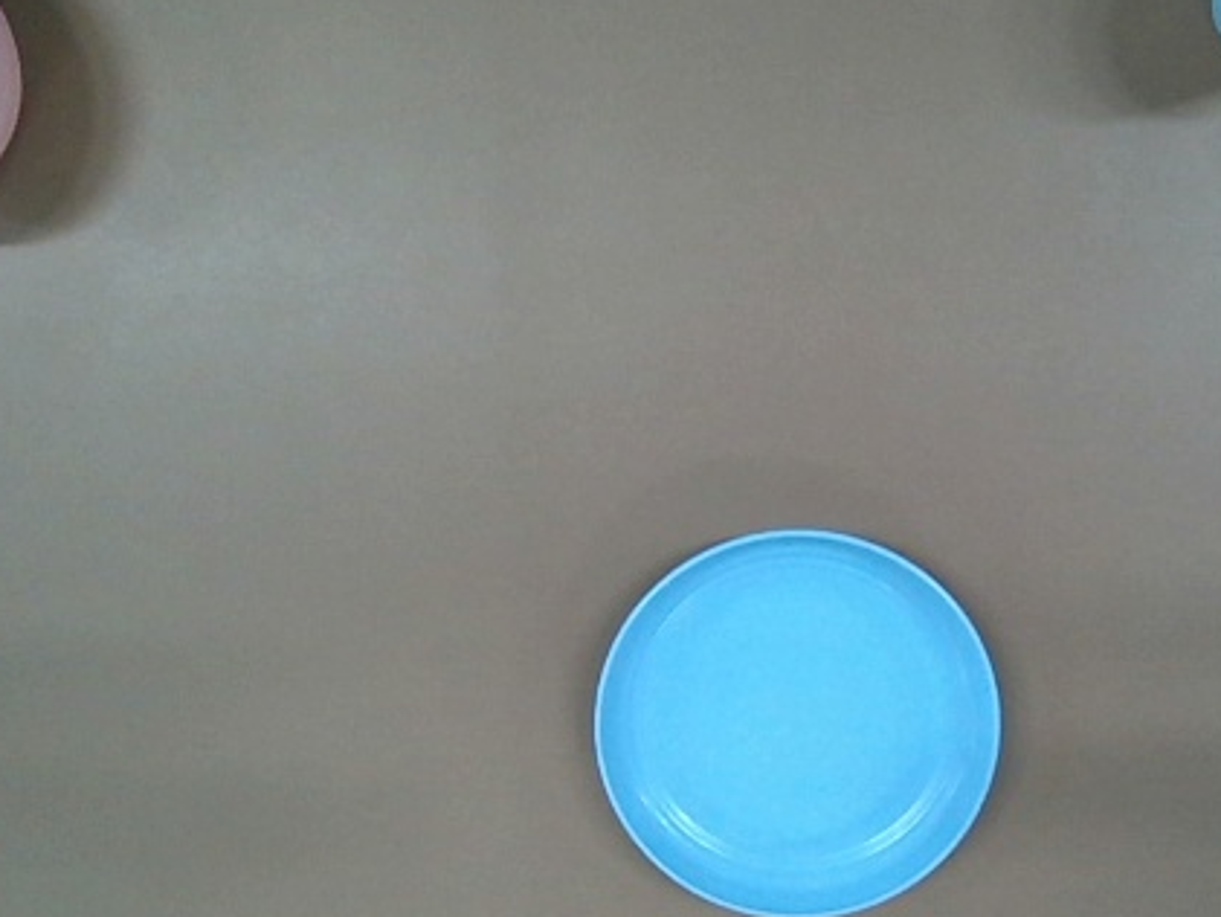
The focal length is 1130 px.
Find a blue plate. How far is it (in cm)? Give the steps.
Position in the image: (796, 712)
Opposite edges: (595, 725), (999, 725)
Apparent size = 999 − 595 = 404 px
Actual size ≈ 20.0 cm
Distance from the camera = focal length × actual size / apparent size = 1130 × 20.0 / 404 = 55.9 cm
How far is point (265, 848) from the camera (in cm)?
58.9
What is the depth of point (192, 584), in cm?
56.5
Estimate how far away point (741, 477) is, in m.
0.551
